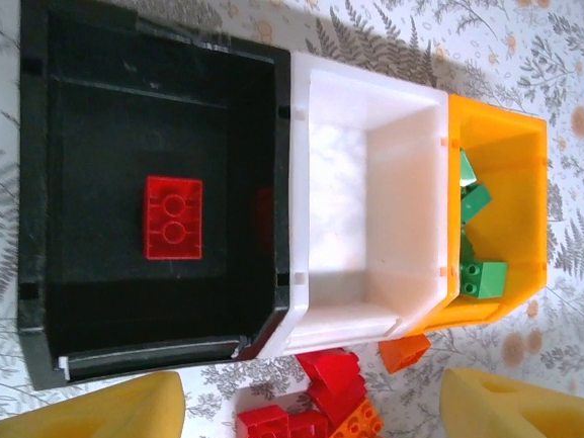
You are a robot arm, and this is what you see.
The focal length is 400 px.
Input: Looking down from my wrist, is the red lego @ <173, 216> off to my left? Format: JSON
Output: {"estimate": true}
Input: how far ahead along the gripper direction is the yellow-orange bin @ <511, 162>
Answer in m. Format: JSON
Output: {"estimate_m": 0.272}
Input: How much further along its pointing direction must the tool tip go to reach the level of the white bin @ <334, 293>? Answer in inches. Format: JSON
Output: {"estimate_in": 7.8}
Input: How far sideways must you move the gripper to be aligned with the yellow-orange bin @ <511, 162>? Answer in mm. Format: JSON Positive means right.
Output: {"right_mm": 177}
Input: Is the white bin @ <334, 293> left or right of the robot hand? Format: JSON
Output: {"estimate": "right"}
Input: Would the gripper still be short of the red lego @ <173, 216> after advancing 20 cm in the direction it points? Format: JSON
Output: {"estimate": false}
